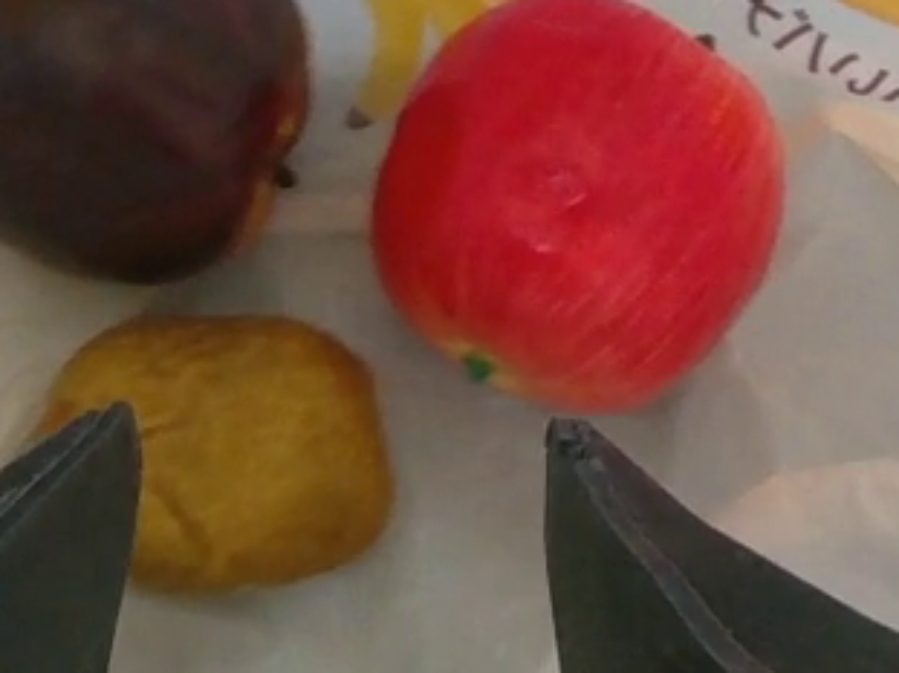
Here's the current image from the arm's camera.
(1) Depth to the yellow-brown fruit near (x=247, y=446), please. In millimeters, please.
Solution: 237 millimeters
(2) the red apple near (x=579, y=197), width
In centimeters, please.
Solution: 7.4 centimeters
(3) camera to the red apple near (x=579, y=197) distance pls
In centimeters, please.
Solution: 21.9 centimeters
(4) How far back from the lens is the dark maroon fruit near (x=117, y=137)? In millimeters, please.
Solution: 223 millimeters
